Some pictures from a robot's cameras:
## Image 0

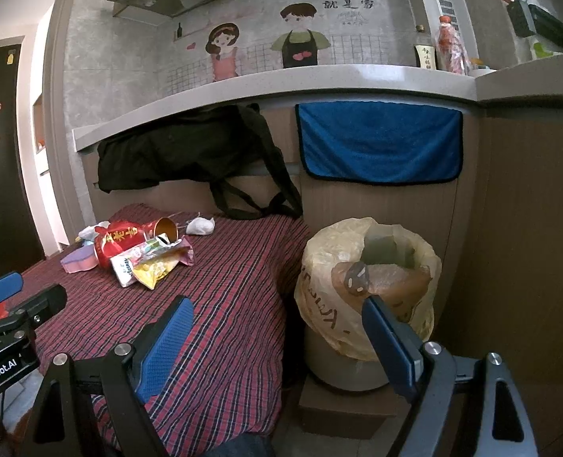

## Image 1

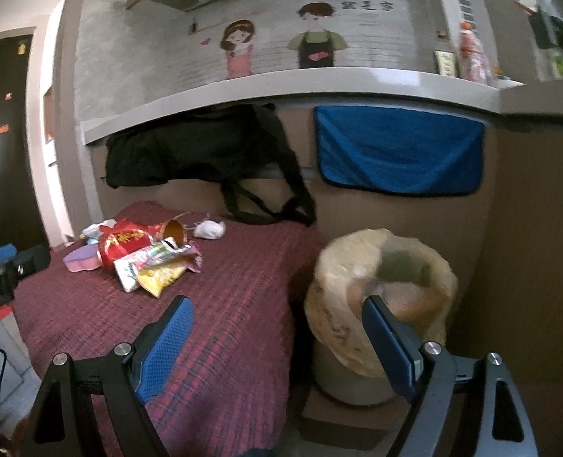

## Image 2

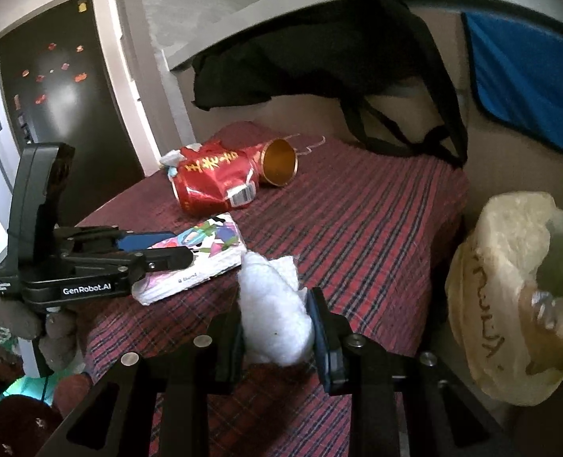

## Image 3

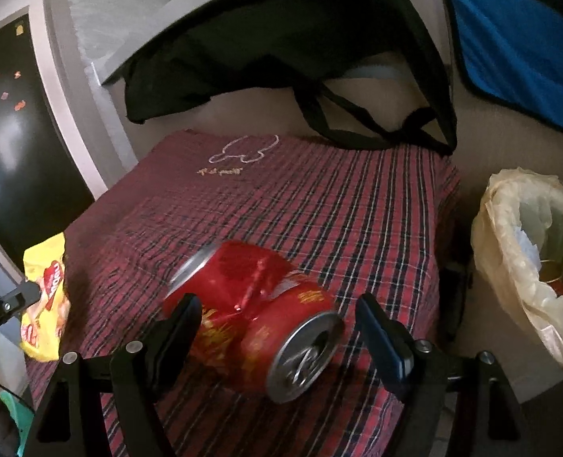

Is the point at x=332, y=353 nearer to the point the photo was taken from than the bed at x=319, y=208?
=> yep
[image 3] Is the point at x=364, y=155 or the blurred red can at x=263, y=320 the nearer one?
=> the blurred red can at x=263, y=320
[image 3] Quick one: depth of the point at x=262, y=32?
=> ~26.6 cm
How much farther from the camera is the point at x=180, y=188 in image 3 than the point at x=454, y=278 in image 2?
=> 11.0 cm
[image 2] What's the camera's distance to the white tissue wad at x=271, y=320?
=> ~8.7 cm
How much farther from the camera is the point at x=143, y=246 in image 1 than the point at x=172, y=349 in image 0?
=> 29.2 cm
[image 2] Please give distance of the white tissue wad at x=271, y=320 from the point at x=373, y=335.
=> ~12.5 cm
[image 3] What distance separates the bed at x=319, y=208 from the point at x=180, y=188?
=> ~22.1 cm
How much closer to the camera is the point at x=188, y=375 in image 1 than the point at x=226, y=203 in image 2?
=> 9.7 cm
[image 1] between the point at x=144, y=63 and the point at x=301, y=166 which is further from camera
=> the point at x=144, y=63
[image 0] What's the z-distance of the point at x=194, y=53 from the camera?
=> ~100.3 cm
